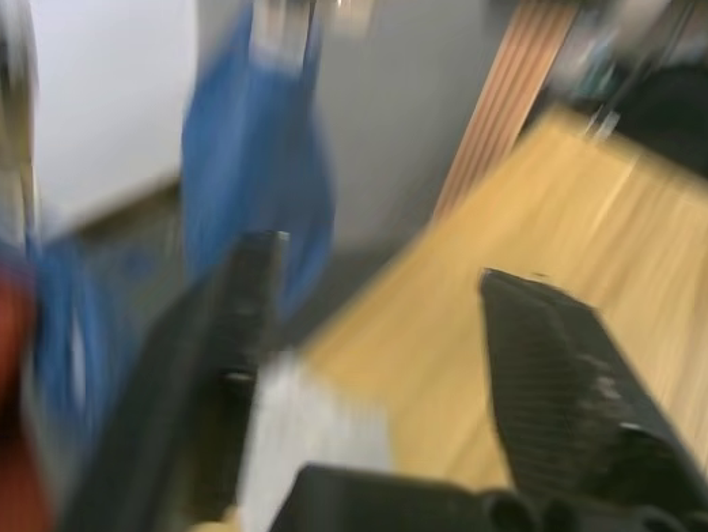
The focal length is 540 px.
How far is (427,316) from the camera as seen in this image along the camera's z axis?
374mm

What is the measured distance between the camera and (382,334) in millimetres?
358

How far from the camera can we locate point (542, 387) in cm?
7.6

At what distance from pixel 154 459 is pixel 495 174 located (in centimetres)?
48.7

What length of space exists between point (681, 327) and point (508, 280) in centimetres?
39.6

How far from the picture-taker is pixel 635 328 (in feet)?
1.323

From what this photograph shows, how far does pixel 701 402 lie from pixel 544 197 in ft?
0.678

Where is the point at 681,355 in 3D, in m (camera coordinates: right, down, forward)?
(0.240, 0.066, 0.394)

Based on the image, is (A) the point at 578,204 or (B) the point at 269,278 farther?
(A) the point at 578,204

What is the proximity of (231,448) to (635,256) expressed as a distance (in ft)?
1.552

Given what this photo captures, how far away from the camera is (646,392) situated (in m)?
0.068

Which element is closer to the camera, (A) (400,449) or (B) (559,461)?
(B) (559,461)

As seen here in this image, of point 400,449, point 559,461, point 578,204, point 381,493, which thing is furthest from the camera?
point 578,204

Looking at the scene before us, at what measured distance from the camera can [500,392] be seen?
0.086m

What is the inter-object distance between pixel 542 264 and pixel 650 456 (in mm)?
388

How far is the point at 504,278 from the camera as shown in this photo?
0.306ft

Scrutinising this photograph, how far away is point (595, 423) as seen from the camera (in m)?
0.065

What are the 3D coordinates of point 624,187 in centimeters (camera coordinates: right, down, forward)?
(26.8, -7.8, 52.6)

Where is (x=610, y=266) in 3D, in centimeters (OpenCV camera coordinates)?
(21.4, 0.0, 44.5)

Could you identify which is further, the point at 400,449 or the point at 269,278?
the point at 400,449

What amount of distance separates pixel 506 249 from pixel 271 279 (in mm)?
383

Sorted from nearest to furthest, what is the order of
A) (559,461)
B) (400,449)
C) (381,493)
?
(381,493) < (559,461) < (400,449)

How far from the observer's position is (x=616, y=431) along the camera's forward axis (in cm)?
6.3
